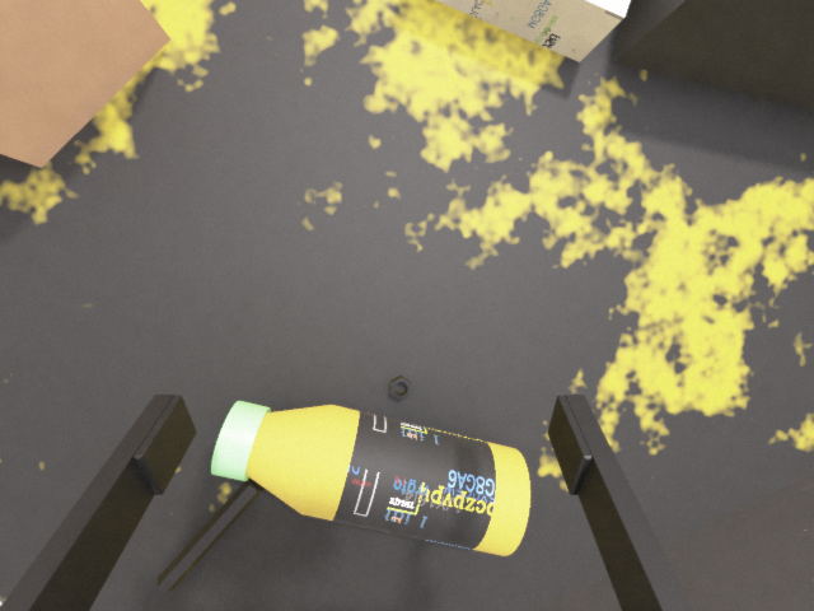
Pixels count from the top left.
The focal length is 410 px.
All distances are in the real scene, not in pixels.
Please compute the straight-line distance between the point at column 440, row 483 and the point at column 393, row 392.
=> 5 centimetres
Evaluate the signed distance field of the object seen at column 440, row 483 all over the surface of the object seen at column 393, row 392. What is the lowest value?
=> 1 centimetre
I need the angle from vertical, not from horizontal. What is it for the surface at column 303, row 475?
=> 69°
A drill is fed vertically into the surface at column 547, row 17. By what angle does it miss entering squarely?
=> 90°
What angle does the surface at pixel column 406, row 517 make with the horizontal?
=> 16°
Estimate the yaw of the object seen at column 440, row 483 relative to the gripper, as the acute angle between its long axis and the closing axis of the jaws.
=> 16°
